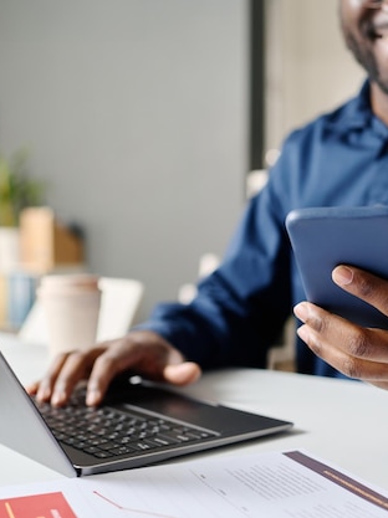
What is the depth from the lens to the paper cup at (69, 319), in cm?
114.1
